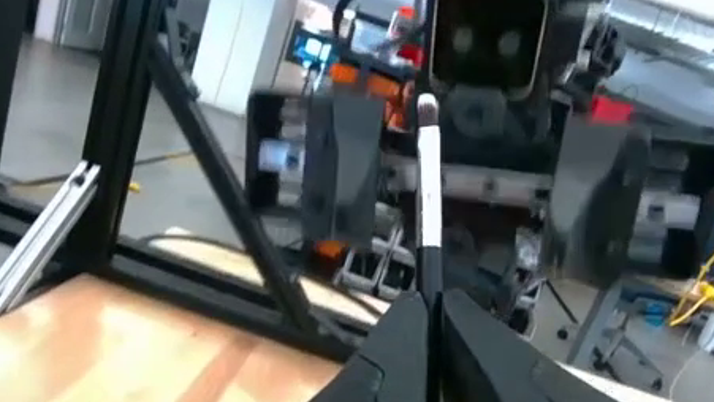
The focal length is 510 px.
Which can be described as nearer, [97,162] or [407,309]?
[407,309]

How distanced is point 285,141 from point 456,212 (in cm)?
7.7

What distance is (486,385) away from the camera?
0.066 metres

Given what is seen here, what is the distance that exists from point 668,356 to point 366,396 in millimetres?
3972

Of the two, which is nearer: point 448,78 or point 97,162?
point 448,78

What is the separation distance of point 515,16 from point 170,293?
0.411 m

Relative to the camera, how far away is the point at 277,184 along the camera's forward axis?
0.213 metres

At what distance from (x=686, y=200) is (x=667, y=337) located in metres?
4.226

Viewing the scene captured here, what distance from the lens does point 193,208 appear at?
3.098 m

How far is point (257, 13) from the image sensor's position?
16.529 ft

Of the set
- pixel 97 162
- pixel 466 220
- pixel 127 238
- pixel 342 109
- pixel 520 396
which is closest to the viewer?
pixel 520 396

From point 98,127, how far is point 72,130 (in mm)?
3658

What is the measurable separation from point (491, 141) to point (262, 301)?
1.220 ft

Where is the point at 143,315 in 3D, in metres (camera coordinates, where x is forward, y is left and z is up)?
(0.459, 0.189, -0.102)

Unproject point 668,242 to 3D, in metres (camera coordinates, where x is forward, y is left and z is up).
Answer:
(0.186, -0.117, -0.016)

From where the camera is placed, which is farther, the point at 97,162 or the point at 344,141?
the point at 97,162

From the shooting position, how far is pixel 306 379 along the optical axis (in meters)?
0.444

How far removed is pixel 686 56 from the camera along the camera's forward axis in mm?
3897

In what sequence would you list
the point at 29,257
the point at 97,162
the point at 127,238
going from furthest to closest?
the point at 127,238 > the point at 97,162 > the point at 29,257

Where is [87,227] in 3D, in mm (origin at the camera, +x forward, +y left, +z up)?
(481, 247, -25)

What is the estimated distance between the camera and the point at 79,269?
0.490m

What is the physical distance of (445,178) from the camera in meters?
0.202

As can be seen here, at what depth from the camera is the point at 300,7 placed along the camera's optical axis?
195.46 inches
